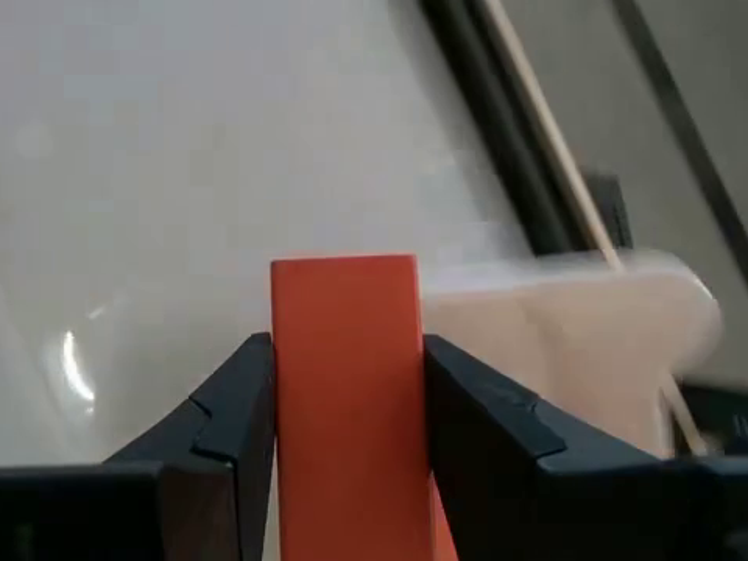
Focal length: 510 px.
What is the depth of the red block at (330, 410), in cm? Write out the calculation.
True size ≈ 2.6 cm
Edges: (276, 412), (424, 407)
Size in pixels = √((424 − 276)² + (412 − 407)²) = 148 px
Distance from the camera = focal length × true size ÷ size in pixels = 510 × 2.6 ÷ 148 = 9.0 cm
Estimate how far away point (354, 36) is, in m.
0.234
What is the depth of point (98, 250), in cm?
20.2
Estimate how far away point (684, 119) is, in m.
1.317
